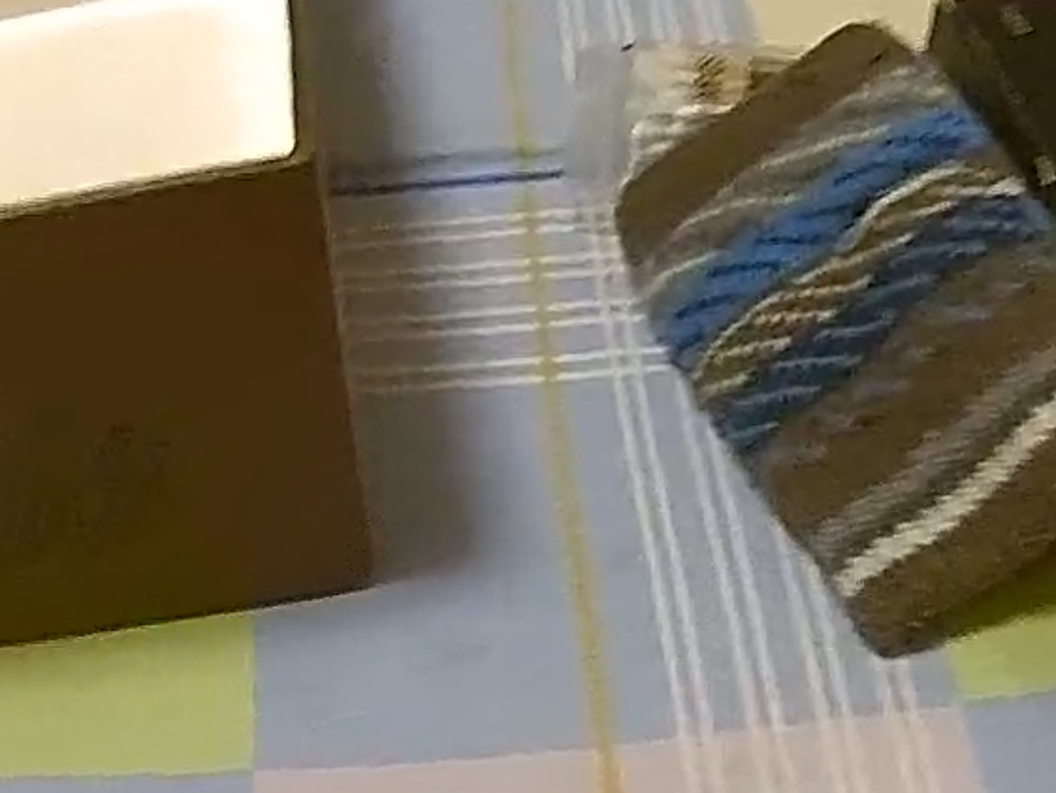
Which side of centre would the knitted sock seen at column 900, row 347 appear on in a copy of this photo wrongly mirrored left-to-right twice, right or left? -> right
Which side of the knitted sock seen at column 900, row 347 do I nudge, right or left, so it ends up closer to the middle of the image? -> right
